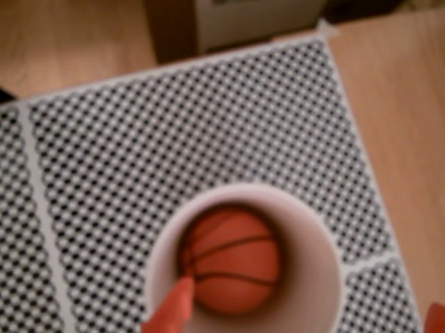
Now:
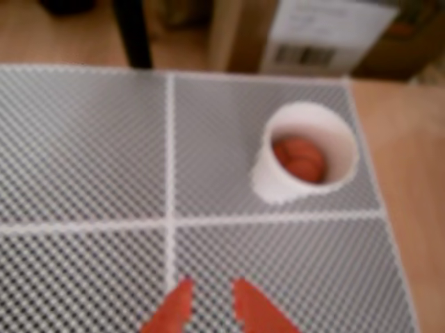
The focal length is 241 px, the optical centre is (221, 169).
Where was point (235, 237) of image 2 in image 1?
out of view
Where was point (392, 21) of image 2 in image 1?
out of view
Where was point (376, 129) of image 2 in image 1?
[383, 123]
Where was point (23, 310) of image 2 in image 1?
out of view
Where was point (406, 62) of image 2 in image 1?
out of view
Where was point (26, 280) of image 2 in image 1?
out of view
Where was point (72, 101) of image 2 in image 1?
out of view
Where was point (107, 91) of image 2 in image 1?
out of view
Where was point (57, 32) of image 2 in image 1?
out of view
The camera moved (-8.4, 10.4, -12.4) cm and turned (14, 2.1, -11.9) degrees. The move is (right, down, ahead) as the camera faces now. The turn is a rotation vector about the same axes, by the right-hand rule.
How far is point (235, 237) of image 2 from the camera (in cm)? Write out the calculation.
Same point in image 1: out of view, so can't triangulate
Depth by eye ≈ 27.4 cm
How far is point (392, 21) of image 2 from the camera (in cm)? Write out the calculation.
Same point in image 1: out of view, so can't triangulate
Depth by eye ≈ 42.3 cm
